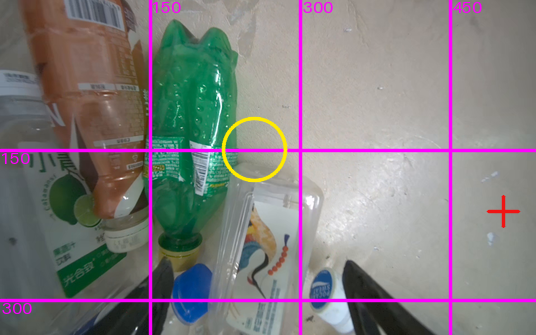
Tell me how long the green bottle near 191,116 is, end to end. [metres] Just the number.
0.137
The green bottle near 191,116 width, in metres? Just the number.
0.061
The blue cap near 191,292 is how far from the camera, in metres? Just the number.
0.125
